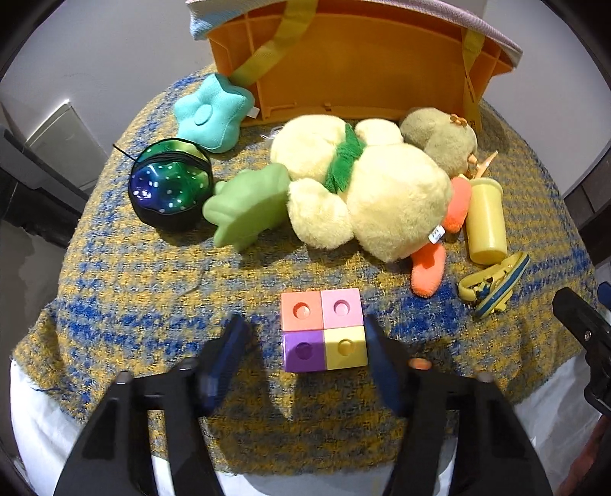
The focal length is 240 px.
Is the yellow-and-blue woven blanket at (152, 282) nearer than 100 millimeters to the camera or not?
No
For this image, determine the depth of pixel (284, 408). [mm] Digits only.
103
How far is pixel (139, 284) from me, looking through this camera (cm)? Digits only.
13.7
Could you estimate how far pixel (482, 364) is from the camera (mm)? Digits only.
97
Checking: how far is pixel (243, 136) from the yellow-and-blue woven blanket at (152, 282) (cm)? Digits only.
13.9
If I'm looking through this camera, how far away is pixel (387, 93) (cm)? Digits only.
14.8
